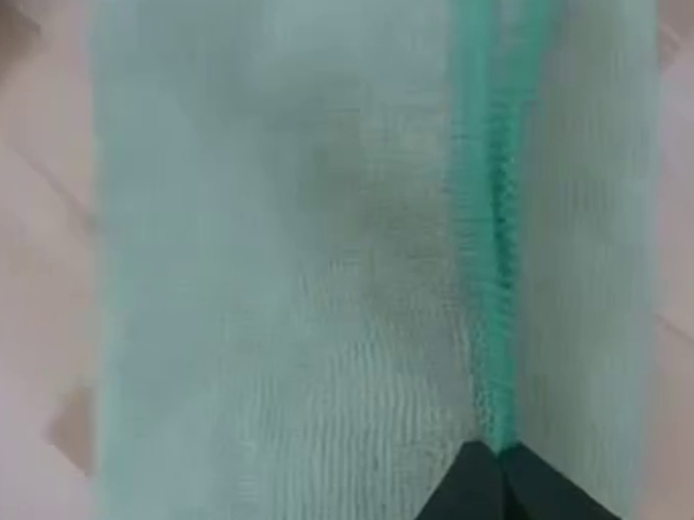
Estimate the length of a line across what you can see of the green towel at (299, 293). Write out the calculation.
Actual size ≈ 15.0 cm
Opposite edges: (102, 293), (648, 293)
Size in the image = 648 - 102 = 546 px
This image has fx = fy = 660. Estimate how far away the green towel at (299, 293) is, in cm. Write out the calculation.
Depth = focal length * actual size / size in the image = 660 * 15.0 / 546 = 18.1 cm
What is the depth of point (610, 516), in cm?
7.7
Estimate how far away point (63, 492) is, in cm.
18.6
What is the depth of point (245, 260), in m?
0.18
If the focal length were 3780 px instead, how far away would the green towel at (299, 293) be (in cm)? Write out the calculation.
Depth = focal length * actual size / size in the image = 3780 * 15.0 / 546 = 103.8 cm
